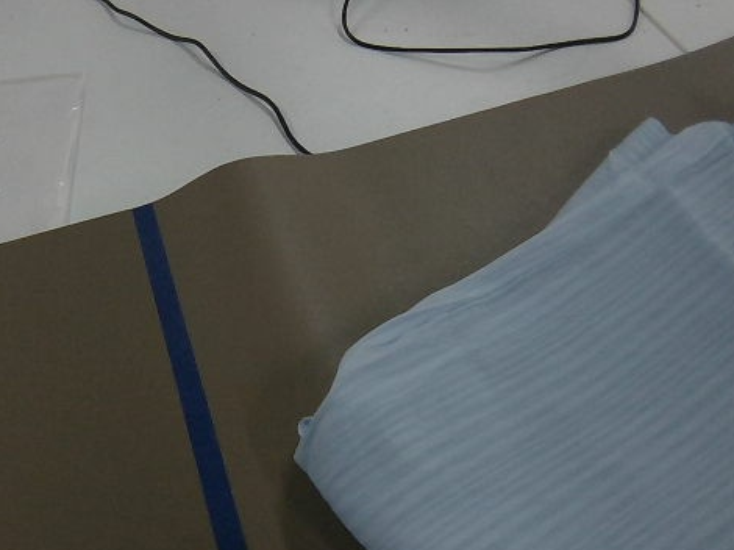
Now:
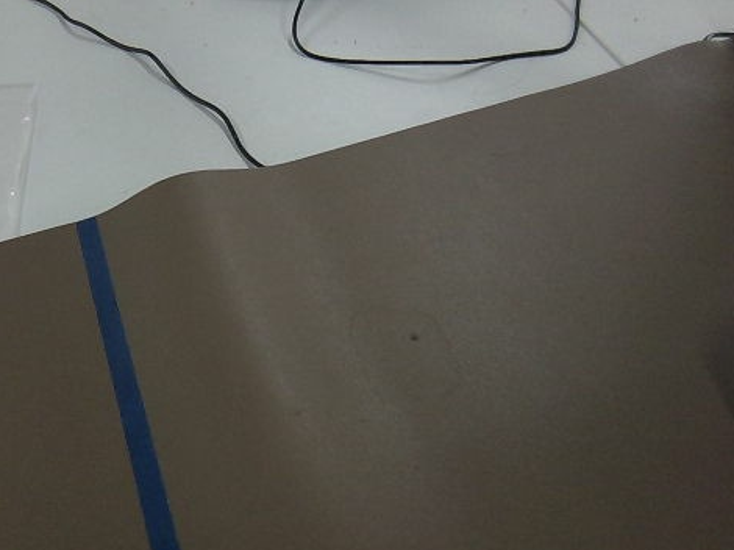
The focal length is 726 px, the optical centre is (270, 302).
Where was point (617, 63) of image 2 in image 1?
[680, 50]
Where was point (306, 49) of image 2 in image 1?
[356, 37]
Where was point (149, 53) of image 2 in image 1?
[196, 43]
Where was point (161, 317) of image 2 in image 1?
[221, 305]
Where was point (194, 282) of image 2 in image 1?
[253, 269]
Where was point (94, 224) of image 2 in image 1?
[151, 211]
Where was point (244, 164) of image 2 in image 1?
[294, 154]
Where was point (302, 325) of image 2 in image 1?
[365, 314]
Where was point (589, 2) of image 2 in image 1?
out of view
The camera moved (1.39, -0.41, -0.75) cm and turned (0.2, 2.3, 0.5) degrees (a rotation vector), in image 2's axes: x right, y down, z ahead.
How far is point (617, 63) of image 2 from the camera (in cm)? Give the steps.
Same point in image 1: (680, 50)
Lens distortion: small
Corrected for the turn = (680, 50) rotated by (-0.2, -2.3, -0.5) degrees = (640, 55)
Disparity in x = 640 - 617 = 23 px
Pixels from centre = 640 - 270 = 370 px
Depth = (focal length * move right - pixels from centre * move ahead) / disparity = (726 * 1.39 - 370 * (-0.75)) / 23 = (1009.14 - (-277.5)) / 23 = 1286.64 / 23 = 55.9 cm
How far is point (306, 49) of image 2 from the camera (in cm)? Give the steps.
Same point in image 1: (356, 37)
Lens distortion: small
Corrected for the turn = (356, 37) rotated by (-0.2, -2.3, -0.5) degrees = (324, 40)
Disparity in x = 324 - 306 = 18 px
Pixels from centre = 324 - 270 = 54 px
Depth = (focal length * move right - pixels from centre * move ahead) / disparity = (726 * 1.39 - 54 * (-0.75)) / 18 = (1009.14 - (-40.5)) / 18 = 1049.64 / 18 = 58.3 cm
